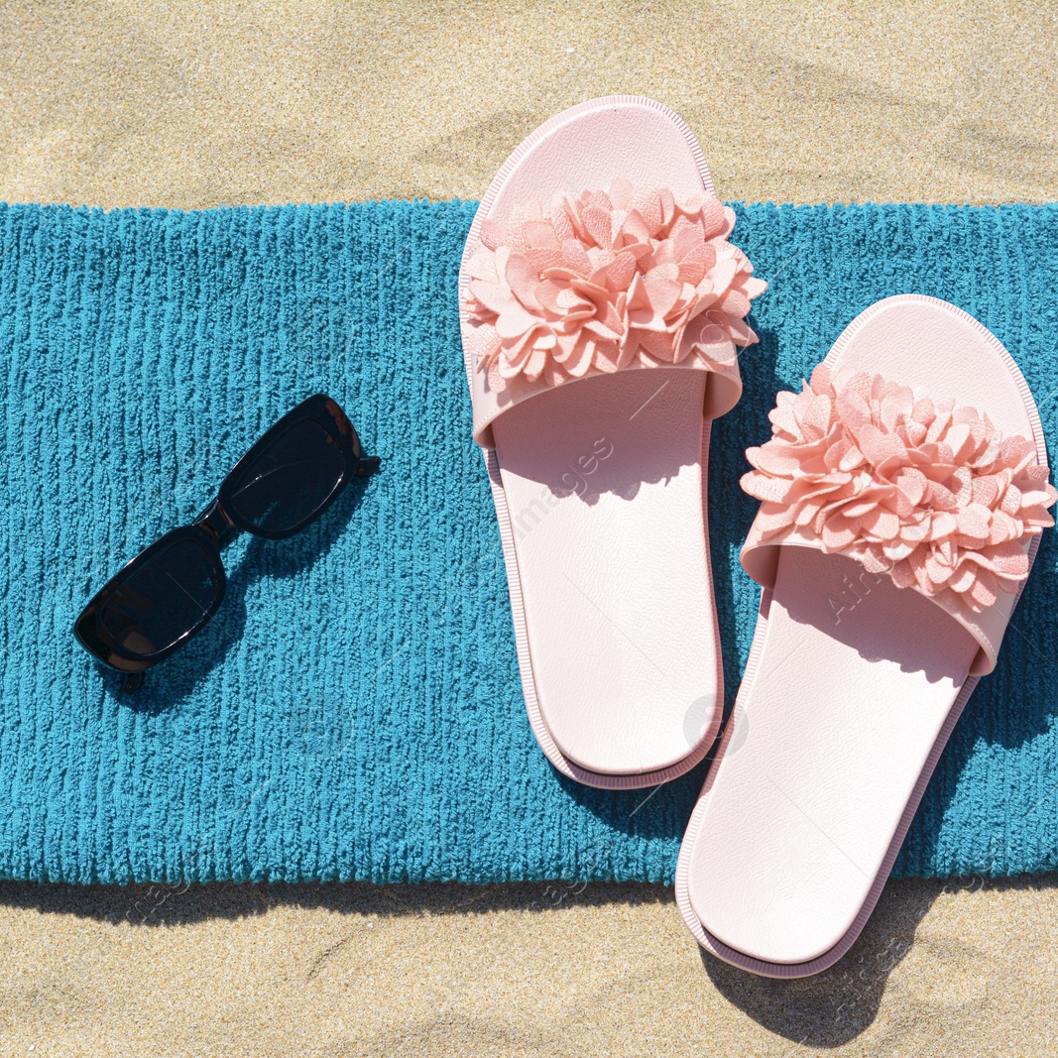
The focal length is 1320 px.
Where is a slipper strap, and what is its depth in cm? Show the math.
Position in the image: (901, 495)
Opposite edges: (768, 441), (1034, 552)
Size in pixels = √((1034 - 768)² + (552 - 441)²) = 288 px
Physical size ≈ 10.1 cm
Depth = focal length × physical size / size in pixels = 1320 × 10.1 / 288 = 46.3 cm
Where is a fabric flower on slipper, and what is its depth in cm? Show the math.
Position in the image: (608, 288)
Opposite edges: (462, 306), (748, 269)
Size in pixels = √((748 - 462)² + (306 - 269)²) = 288 px
Physical size ≈ 10.1 cm
Depth = focal length × physical size / size in pixels = 1320 × 10.1 / 288 = 46.3 cm
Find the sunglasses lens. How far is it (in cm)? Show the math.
Position in the image: (288, 479)
Opposite edges: (238, 519), (335, 438)
Size in pixels = √((335 - 238)² + (519 - 438)²) = 126 px
Physical size ≈ 4.8 cm
Depth = focal length × physical size / size in pixels = 1320 × 4.8 / 126 = 50.3 cm
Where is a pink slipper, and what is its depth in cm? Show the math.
Position in the image: (606, 428)
Opposite edges: (597, 100), (621, 785)
Size in pixels = √((621 - 597)² + (785 - 100)²) = 685 px
Physical size ≈ 25.9 cm
Depth = focal length × physical size / size in pixels = 1320 × 25.9 / 685 = 49.9 cm
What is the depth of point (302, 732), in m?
0.512
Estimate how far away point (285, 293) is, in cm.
52.3
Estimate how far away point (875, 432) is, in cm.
45.8
